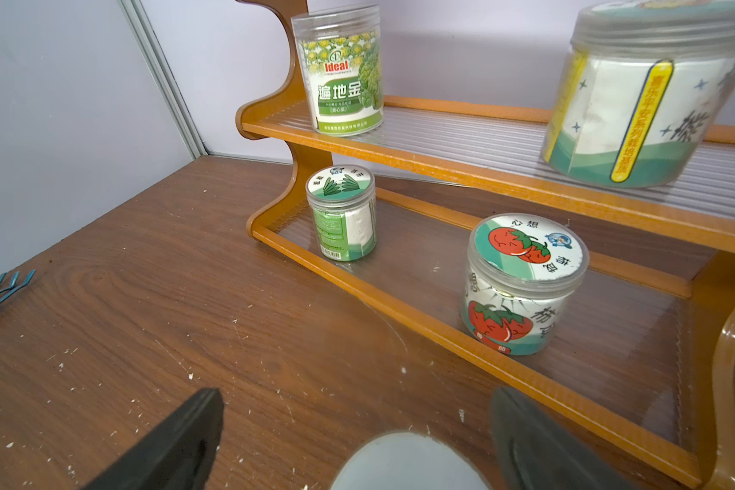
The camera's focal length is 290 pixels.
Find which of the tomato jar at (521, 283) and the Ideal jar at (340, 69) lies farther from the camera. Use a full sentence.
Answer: Depth comparison of the tomato jar at (521, 283) and the Ideal jar at (340, 69): the farther is the Ideal jar.
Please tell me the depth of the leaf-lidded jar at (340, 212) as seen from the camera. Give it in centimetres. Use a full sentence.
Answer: The leaf-lidded jar at (340, 212) has a depth from the camera of 32.5 centimetres.
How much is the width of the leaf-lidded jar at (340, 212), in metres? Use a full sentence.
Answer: To grasp the leaf-lidded jar at (340, 212), the gripper must open about 0.073 metres.
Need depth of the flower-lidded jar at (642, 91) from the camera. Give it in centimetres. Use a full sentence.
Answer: The z-distance from the camera to the flower-lidded jar at (642, 91) is 15.8 centimetres.
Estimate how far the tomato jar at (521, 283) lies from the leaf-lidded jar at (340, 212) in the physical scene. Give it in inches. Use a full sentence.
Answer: Measured point to point, the leaf-lidded jar at (340, 212) and the tomato jar at (521, 283) are 7.3 inches apart.
